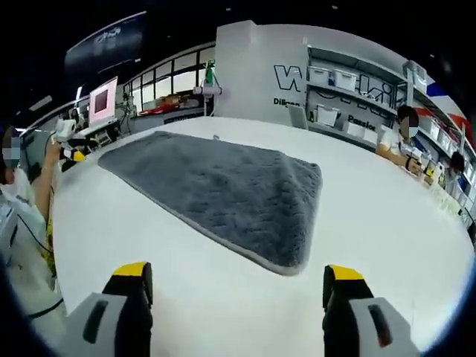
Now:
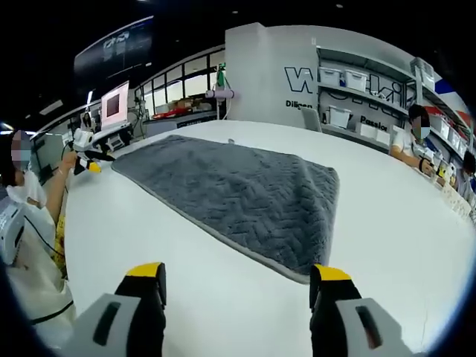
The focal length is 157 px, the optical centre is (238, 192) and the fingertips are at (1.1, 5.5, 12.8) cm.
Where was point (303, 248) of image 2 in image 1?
[282, 240]
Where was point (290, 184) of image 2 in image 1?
[271, 179]
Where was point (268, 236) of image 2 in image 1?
[247, 229]
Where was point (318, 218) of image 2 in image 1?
[297, 211]
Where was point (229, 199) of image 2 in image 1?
[211, 193]
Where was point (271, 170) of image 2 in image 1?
[254, 166]
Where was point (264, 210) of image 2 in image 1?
[244, 204]
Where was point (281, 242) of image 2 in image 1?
[260, 234]
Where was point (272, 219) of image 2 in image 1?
[252, 212]
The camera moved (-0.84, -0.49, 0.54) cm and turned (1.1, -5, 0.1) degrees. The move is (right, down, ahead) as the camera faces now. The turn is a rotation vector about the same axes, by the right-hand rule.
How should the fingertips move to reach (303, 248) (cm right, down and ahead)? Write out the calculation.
In image 1: (282, 240)
Lens distortion: too large to triangulate
Estimated depth: about 16.7 cm
Right of the camera: about 7.7 cm
Down from the camera: about 6.6 cm
Offset = (right, down, depth) - fingertips = (7.7, 6.6, 16.7) - (1.1, 5.5, 12.8) = (6.6, 1.1, 3.9) cm
Between the fingers? no
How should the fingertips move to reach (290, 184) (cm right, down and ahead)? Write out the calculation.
In image 1: (271, 179)
Lens distortion: small
Corrected for the turn = (271, 179) rotated by (-1.1, 5, -0.1) degrees = (286, 182)
Disparity in x = 286 - 290 = -4 px, too small to triangulate
Estimated depth: about 28.1 cm
Right of the camera: about 9.7 cm
Down from the camera: about -1.4 cm
Offset = (right, down, depth) - fingertips = (9.7, -1.4, 28.1) - (1.1, 5.5, 12.8) = (8.6, -6.9, 15.3) cm
Between the fingers? no
